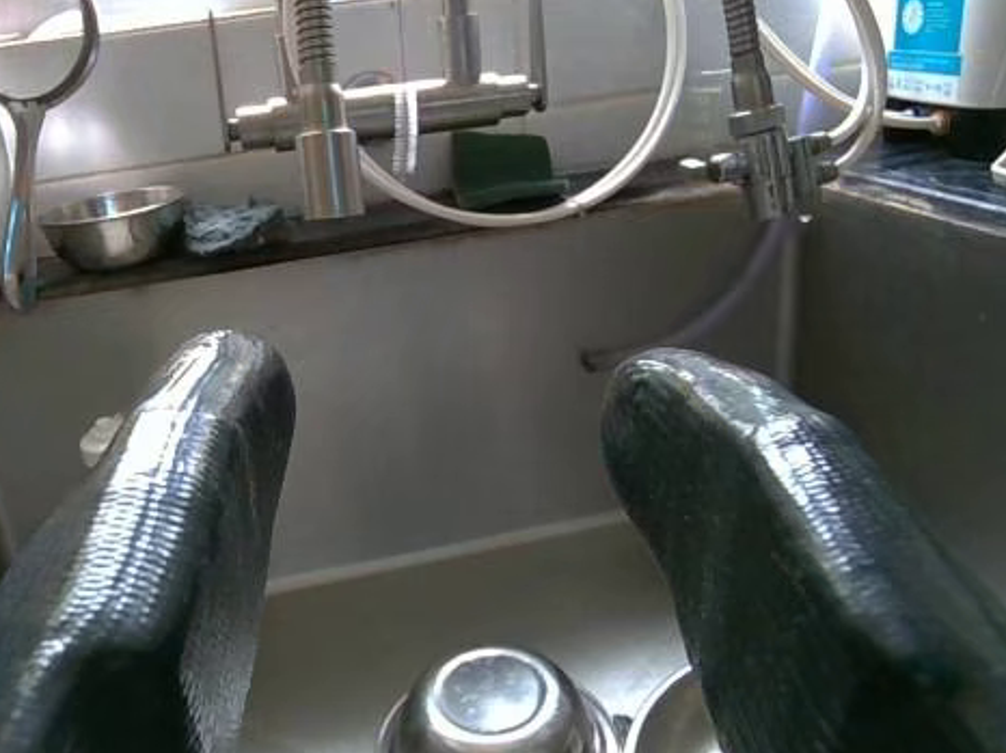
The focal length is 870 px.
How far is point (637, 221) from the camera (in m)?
0.527
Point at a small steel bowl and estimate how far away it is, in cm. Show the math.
Pixel: (111, 229)
Edges: (53, 245), (185, 212)
Apparent size = √((185 - 53)² + (245 - 212)²) = 136 px
Physical size ≈ 7.6 cm
Depth = focal length × physical size / apparent size = 870 × 7.6 / 136 = 48.6 cm
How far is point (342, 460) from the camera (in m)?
0.546
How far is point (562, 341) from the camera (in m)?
0.546
